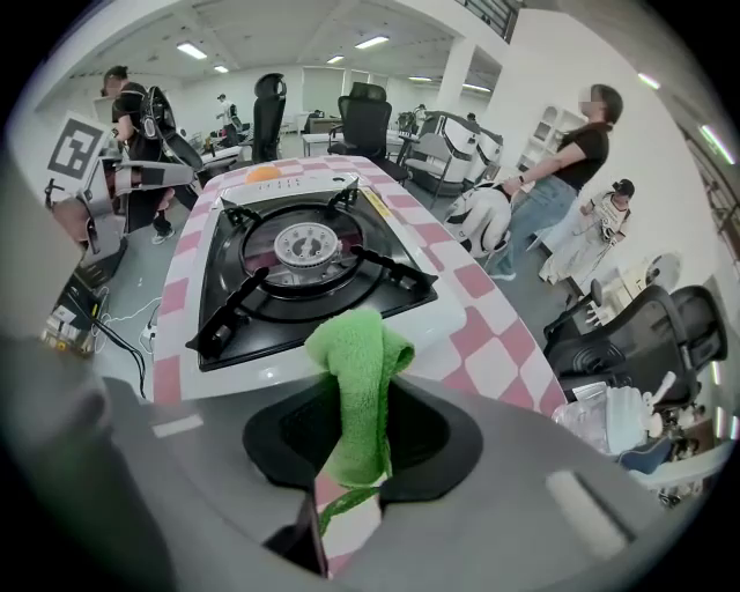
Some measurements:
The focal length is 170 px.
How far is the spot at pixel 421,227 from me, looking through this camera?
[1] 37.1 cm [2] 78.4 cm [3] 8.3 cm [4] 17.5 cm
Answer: 1
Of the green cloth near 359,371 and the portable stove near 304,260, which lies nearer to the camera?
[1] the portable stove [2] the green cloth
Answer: 2
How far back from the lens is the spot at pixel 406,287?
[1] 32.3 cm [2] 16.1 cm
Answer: 2
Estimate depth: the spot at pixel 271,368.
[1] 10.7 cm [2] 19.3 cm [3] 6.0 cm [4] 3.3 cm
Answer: 1
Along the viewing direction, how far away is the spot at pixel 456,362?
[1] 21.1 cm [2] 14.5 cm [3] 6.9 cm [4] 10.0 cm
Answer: 1
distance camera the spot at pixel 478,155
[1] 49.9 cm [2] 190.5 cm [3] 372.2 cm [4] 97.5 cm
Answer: 2
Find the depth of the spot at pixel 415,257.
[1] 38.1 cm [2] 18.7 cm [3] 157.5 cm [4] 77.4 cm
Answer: 2
